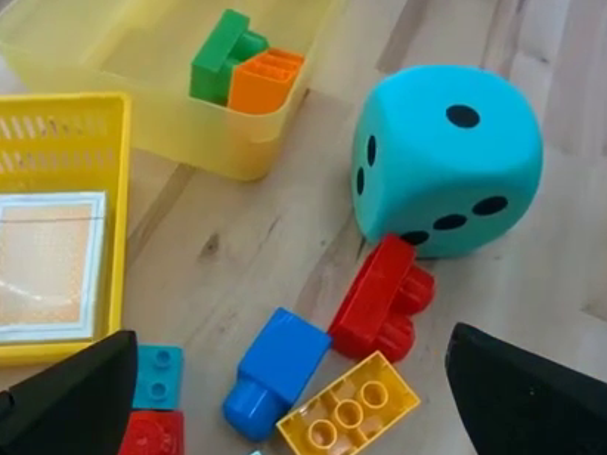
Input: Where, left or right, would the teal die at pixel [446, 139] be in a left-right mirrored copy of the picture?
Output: left
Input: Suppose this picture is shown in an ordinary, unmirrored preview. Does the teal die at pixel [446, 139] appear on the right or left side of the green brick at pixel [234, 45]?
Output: right
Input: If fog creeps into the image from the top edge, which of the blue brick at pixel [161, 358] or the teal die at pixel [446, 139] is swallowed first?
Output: the teal die
